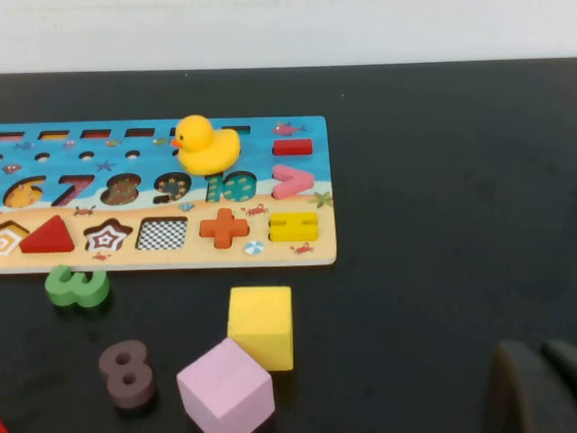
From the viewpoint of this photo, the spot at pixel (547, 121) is 501 millimetres away.
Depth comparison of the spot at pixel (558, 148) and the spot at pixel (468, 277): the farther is the spot at pixel (558, 148).
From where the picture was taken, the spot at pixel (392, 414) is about 314 millimetres away.
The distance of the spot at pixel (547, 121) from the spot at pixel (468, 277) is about 193 millimetres.
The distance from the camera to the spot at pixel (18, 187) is 473 millimetres.
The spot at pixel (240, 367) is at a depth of 296 millimetres.
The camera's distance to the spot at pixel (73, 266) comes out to 401 millimetres.
